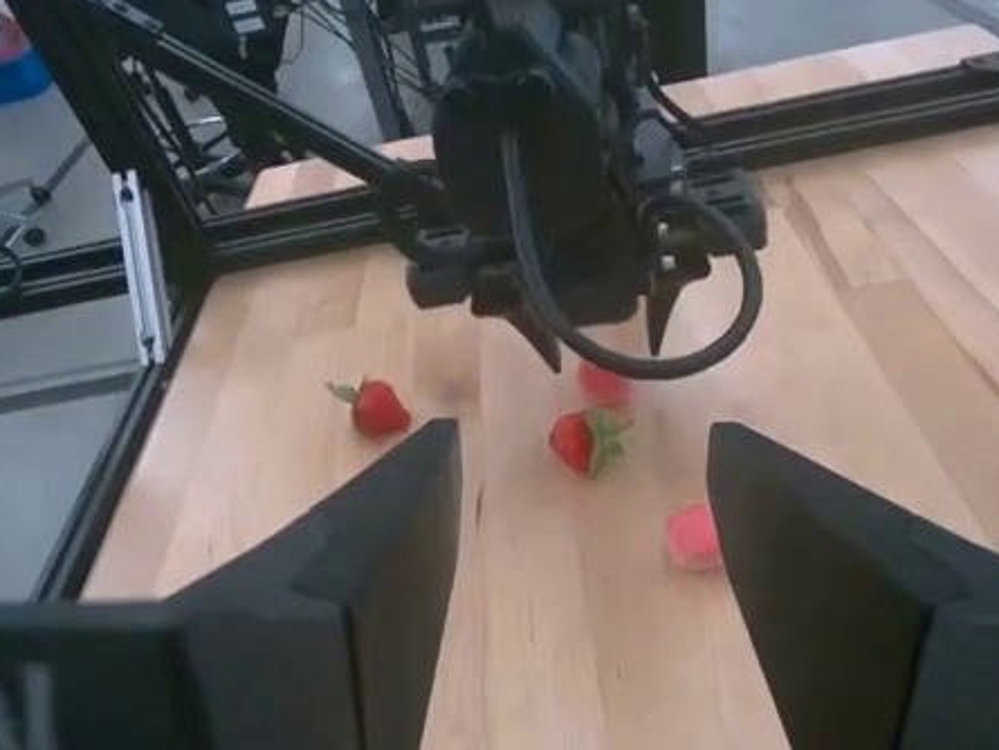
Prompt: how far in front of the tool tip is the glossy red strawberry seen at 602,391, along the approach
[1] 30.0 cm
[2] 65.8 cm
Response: [1]

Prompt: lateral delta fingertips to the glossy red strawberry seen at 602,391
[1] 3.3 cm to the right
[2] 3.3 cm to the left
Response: [1]

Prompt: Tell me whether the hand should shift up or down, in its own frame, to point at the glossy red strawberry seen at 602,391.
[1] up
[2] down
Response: [2]

